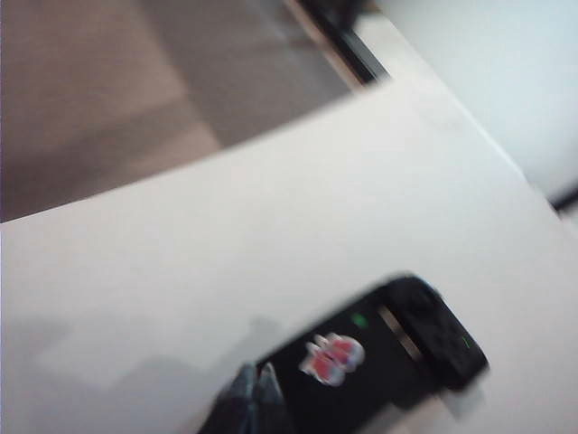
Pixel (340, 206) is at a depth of 16.6 inches.
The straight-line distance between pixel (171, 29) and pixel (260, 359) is 57.3 inches.
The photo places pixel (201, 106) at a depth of 52.9 inches.
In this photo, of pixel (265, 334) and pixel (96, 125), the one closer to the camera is pixel (265, 334).
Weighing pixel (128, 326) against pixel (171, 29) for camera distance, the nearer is pixel (128, 326).
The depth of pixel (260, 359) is 12.7 inches.
